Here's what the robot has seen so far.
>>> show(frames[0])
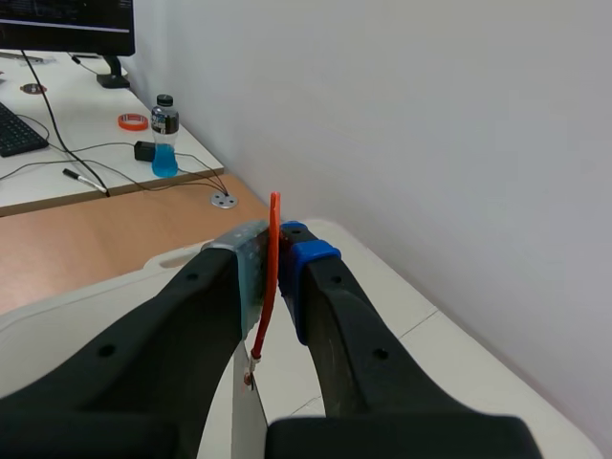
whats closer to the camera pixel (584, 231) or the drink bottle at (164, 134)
pixel (584, 231)
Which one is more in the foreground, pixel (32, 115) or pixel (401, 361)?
pixel (401, 361)
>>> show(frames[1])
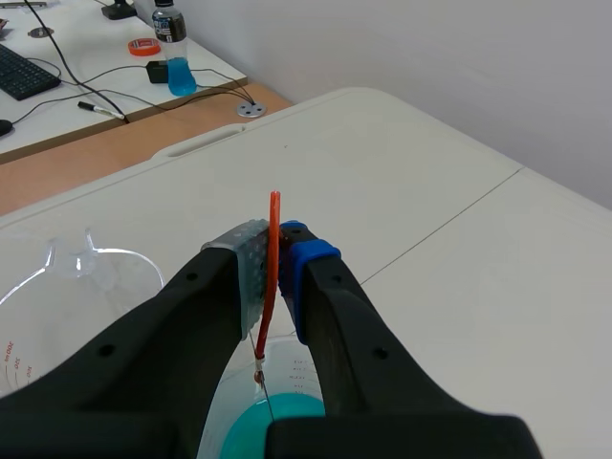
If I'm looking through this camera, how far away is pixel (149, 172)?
about 41.2 cm
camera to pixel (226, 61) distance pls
about 111.2 cm
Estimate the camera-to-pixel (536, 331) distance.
about 30.0 cm
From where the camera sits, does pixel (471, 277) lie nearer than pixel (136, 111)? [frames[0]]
yes
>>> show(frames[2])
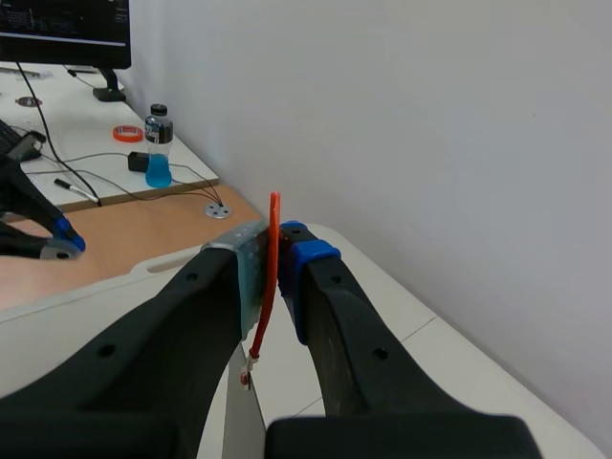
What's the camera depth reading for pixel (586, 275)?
about 51.2 cm
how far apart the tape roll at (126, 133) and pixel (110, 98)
about 31.7 cm
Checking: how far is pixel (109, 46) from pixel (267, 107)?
about 67.4 cm
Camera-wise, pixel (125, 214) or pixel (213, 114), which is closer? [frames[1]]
pixel (125, 214)
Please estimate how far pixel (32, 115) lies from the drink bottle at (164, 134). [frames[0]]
about 51.0 cm
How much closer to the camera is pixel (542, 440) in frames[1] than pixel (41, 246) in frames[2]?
6.7 cm
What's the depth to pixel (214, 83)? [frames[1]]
about 99.3 cm
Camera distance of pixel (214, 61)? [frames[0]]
about 107.4 cm
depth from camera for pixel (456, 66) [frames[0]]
about 58.4 cm
